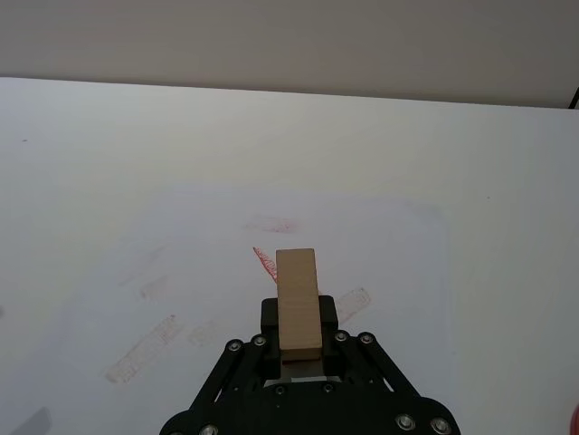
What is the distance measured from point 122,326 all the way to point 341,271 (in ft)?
0.43

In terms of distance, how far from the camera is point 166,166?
0.31m

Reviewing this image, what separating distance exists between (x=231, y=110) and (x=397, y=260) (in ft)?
0.80

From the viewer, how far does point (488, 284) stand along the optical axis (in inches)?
8.00

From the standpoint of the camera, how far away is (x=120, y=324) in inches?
7.90

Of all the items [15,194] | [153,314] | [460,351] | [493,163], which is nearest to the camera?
[460,351]

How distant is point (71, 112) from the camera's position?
408 mm

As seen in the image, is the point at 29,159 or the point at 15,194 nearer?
the point at 15,194

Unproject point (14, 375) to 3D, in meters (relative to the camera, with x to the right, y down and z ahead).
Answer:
(-0.142, 0.082, 0.184)

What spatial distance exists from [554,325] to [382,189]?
5.14 inches

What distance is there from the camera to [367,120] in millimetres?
335

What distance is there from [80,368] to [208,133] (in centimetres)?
22.9

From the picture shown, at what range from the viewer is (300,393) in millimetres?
118

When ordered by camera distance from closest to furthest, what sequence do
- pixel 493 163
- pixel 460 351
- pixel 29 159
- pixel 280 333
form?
pixel 280 333, pixel 460 351, pixel 493 163, pixel 29 159

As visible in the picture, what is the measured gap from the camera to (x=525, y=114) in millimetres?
318

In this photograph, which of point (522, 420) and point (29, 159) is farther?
point (29, 159)

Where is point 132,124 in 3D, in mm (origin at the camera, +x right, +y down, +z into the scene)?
(-163, -98, 373)

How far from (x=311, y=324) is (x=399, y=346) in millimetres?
56

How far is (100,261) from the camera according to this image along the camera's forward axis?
23.7 cm

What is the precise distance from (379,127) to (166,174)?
194mm

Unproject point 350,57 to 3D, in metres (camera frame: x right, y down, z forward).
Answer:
(0.063, -0.160, 0.353)

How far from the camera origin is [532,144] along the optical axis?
11.27 inches

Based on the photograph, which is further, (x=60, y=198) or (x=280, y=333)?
(x=60, y=198)
